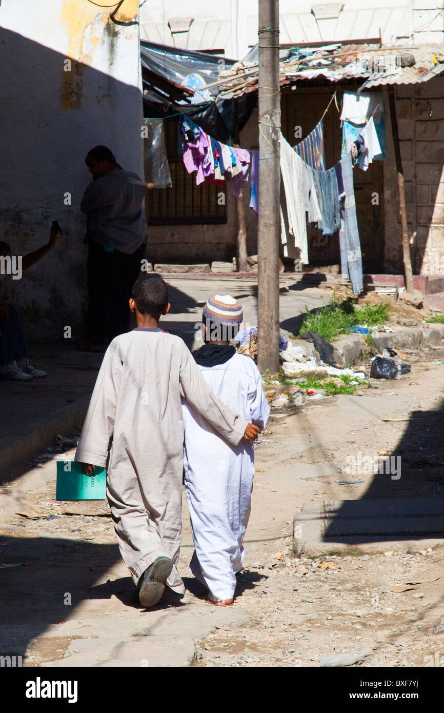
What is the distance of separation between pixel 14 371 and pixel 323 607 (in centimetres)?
724

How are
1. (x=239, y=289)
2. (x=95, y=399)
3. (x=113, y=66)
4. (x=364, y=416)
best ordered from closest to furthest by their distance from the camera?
(x=95, y=399), (x=364, y=416), (x=113, y=66), (x=239, y=289)

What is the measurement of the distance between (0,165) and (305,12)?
12814 mm

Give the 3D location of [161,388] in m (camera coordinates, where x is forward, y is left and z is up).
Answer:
(6.66, 0.25, -0.13)

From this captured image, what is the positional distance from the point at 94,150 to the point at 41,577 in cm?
872

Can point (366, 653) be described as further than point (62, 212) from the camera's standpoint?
No

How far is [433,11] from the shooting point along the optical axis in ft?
87.0

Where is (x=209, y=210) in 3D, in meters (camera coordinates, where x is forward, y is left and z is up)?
(29.92, 0.23, 2.70)

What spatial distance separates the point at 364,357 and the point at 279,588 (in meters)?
12.0

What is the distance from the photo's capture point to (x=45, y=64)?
1637 centimetres

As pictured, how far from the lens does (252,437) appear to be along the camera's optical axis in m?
6.91

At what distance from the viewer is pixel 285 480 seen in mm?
10937

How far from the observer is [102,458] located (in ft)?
21.3

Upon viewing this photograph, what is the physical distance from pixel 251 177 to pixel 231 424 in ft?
43.5

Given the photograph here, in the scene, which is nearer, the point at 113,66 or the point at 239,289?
the point at 113,66

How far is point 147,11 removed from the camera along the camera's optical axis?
3005cm

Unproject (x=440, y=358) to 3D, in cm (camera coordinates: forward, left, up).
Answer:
(2020, -272, -2)

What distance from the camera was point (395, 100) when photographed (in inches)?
1003

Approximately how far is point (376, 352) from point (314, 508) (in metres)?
10.8

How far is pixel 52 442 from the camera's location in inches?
448

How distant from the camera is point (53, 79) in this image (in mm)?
16406
